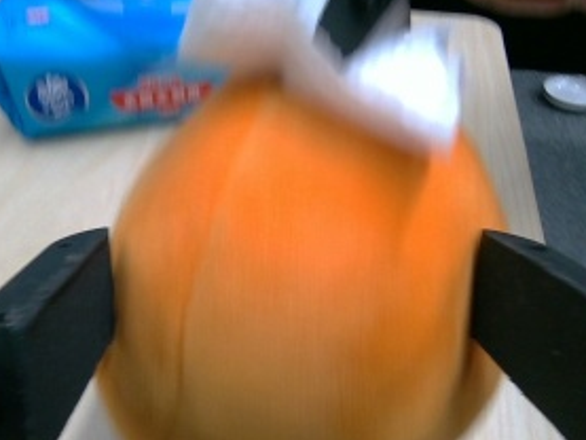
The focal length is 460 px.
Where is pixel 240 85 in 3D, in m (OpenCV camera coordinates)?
(-0.013, -0.031, 0.106)

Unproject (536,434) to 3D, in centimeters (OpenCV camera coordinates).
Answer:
(8.5, 7.6, 16.9)

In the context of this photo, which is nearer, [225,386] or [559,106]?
[225,386]

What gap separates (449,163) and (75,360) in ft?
0.257

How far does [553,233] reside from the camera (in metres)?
1.077

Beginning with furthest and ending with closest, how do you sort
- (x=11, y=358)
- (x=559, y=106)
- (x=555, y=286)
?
(x=559, y=106) → (x=555, y=286) → (x=11, y=358)

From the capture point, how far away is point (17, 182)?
25.1 cm

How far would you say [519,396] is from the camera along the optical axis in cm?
17.8

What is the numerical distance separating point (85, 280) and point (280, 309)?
0.114 feet

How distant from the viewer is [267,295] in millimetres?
85

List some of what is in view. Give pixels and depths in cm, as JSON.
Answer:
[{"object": "fruit", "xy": [290, 286], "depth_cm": 9.2}]

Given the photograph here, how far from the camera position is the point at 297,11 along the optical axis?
0.090m

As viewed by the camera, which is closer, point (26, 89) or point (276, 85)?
point (276, 85)

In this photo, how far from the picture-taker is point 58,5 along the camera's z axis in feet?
0.816

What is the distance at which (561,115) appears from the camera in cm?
139.3

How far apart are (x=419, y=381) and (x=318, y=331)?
20 millimetres

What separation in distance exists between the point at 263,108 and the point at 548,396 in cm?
7.4

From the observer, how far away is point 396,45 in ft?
0.337
